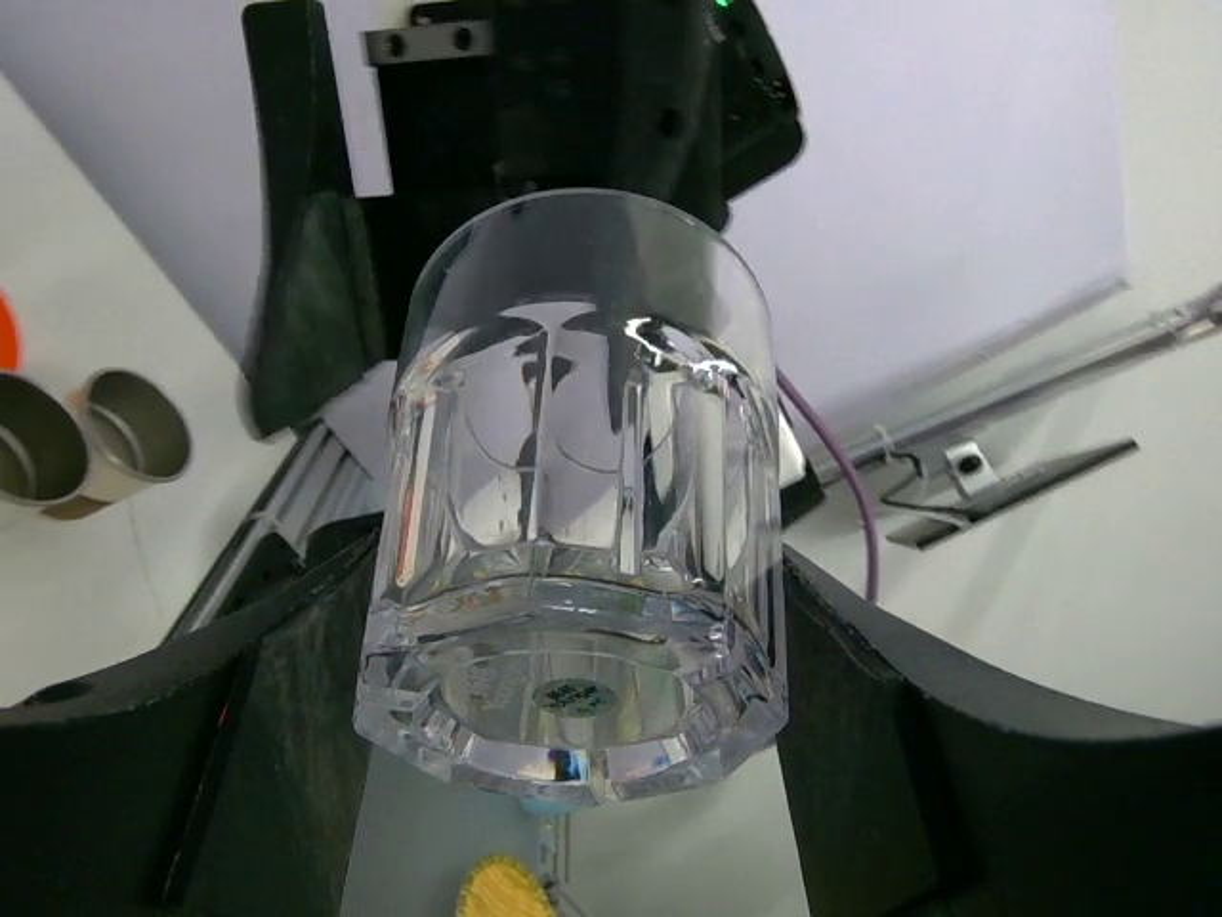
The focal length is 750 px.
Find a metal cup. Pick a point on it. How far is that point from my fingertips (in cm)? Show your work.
Where the fingertips would meet: at (578, 552), depth ≈ 14.9 cm
Metal cup: at (138, 434), depth ≈ 49.7 cm
Forward = object depth − fingertip depth = 49.7 − 14.9 = 34.8 cm
Right of the fingertips ≈ -31.0 cm
Down from the fingertips ≈ -3.7 cm
Total distance = √(forward² + right² + down²) = √(34.8² + (-31.0)² + (-3.7)²) = 46.8 cm
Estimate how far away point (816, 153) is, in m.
0.705
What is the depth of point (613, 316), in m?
0.122
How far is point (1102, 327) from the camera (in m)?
0.856
